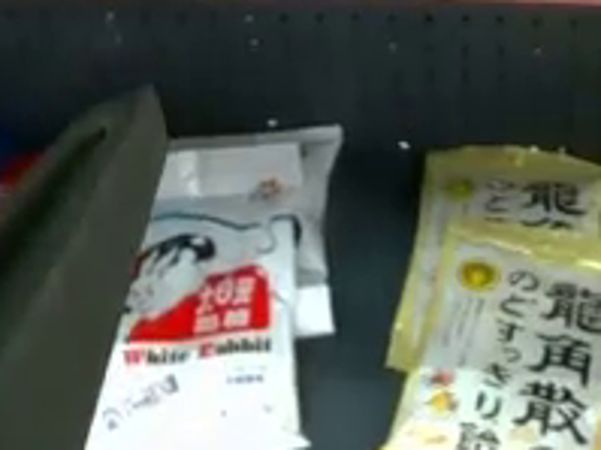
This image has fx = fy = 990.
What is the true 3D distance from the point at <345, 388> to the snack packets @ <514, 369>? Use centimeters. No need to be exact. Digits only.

11

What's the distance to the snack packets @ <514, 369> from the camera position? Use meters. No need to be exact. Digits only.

0.60

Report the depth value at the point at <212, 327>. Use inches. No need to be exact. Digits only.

25

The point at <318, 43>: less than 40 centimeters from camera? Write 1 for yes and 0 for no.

0

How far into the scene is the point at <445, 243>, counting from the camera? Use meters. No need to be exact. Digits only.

0.67

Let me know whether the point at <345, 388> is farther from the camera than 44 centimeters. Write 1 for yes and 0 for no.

1

